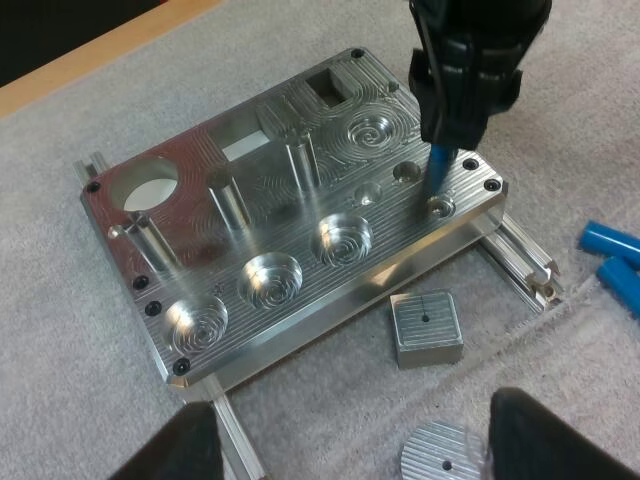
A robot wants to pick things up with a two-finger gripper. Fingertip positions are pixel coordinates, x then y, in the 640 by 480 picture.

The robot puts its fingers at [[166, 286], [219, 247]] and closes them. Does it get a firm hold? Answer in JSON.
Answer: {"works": false, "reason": "misses"}

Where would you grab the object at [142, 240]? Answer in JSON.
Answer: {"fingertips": [[127, 267], [182, 232]]}

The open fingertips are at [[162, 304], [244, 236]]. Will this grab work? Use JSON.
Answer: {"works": false, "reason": "misses"}

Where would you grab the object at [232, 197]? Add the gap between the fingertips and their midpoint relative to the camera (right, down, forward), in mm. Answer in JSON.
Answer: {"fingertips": [[203, 212], [262, 204]], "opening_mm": 39, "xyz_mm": [-64, -27, 390]}

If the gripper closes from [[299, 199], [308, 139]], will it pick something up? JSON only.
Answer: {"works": true}

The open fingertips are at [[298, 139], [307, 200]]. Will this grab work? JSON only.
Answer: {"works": true}

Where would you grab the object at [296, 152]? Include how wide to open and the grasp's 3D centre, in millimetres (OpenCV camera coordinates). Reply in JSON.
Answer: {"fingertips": [[264, 171], [343, 163]], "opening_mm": 52, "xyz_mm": [-19, -55, 399]}

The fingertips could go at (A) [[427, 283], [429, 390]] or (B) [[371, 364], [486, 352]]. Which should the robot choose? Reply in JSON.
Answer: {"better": "B", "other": "blocked"}

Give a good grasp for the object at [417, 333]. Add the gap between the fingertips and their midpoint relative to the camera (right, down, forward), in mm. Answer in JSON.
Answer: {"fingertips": [[364, 362], [491, 336]], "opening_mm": 83, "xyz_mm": [61, 63, 390]}

